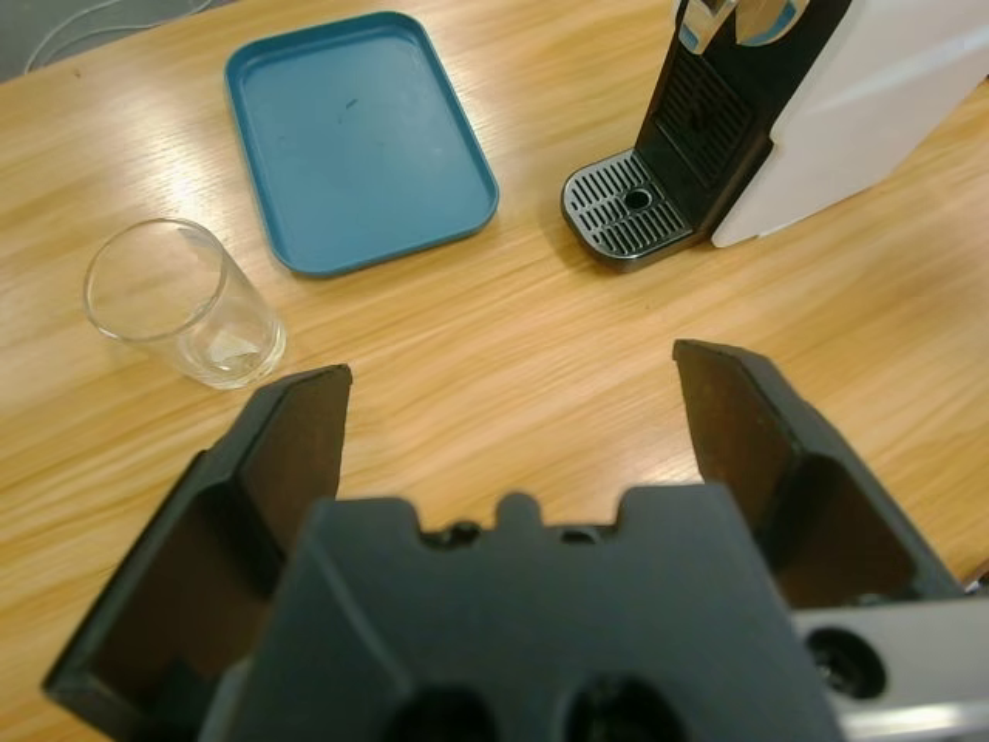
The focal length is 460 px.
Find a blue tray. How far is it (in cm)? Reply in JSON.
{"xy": [368, 166], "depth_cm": 35.8}
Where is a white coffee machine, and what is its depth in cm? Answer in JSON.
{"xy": [788, 104], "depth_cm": 22.6}
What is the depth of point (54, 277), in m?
0.318
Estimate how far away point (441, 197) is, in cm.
35.3
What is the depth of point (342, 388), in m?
0.118
